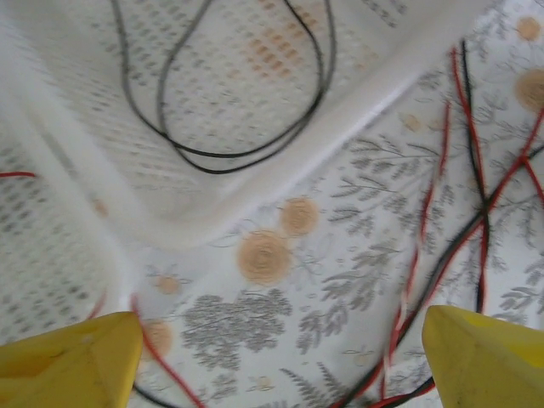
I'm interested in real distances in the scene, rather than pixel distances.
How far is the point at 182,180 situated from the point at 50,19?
18.3 centimetres

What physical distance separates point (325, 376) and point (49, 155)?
0.746 feet

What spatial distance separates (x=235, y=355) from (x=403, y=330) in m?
0.126

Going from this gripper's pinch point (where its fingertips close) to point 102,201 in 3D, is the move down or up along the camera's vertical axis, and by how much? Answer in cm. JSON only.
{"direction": "up", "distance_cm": 3.6}

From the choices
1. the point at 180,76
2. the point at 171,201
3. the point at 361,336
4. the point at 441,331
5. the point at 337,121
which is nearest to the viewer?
the point at 441,331

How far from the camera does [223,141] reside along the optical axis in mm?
270

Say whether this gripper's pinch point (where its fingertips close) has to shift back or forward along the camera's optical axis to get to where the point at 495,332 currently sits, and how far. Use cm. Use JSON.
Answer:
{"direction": "back", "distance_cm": 2.0}

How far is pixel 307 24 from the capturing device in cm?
28.0

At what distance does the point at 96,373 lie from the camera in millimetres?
73

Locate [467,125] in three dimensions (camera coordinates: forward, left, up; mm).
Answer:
(264, -155, 64)

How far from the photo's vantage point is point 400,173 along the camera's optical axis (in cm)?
26.2

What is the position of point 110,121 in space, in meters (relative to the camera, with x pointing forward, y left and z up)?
(0.221, 0.110, 0.056)

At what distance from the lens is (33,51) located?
0.206m

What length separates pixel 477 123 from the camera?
26.4 centimetres

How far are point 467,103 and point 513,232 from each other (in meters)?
0.108

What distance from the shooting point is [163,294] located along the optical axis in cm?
25.8

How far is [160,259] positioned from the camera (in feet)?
0.862

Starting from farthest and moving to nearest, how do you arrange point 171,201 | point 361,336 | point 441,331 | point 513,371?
point 361,336
point 171,201
point 441,331
point 513,371

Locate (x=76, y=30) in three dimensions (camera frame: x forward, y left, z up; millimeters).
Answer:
(291, 177, 155)

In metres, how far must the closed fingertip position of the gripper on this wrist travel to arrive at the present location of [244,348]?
0.173

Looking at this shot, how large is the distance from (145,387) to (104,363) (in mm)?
208

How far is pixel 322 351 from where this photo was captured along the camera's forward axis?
0.244 m

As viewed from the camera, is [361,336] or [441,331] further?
[361,336]

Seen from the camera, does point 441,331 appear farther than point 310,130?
No

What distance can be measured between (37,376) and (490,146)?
0.995 feet

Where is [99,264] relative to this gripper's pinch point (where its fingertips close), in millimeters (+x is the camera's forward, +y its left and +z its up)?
(65, 86, 5)

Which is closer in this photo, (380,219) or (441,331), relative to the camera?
(441,331)
